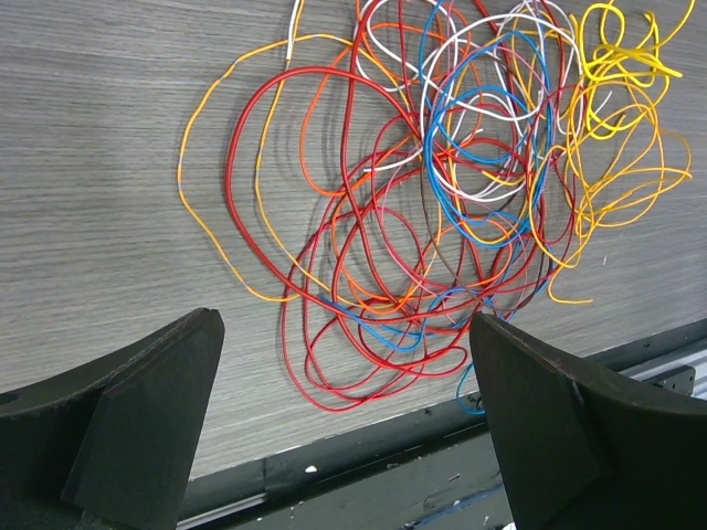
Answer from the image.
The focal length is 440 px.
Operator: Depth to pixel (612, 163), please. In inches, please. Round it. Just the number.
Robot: 15
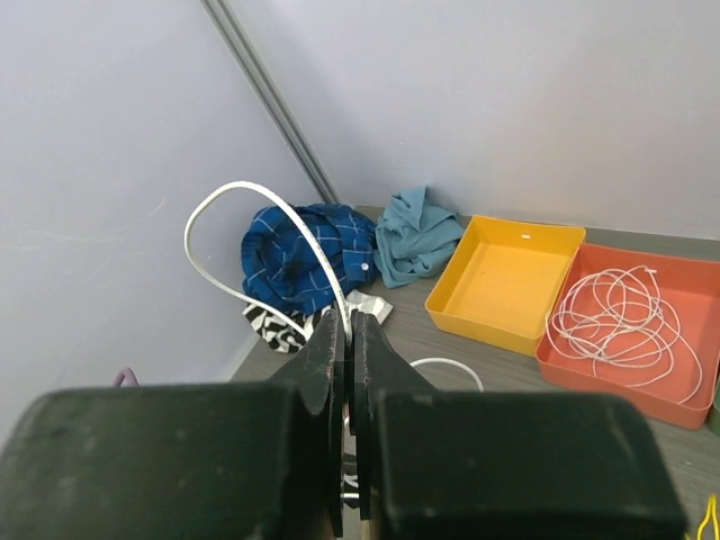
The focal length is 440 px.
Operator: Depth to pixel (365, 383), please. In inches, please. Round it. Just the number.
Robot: 3
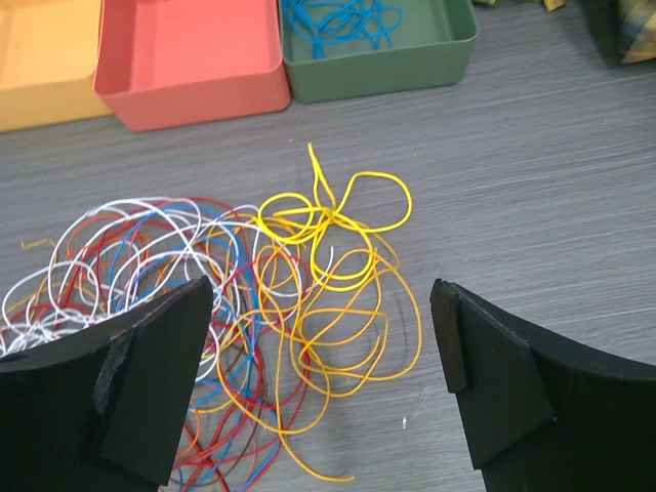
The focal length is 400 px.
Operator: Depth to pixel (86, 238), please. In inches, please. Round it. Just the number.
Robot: 15
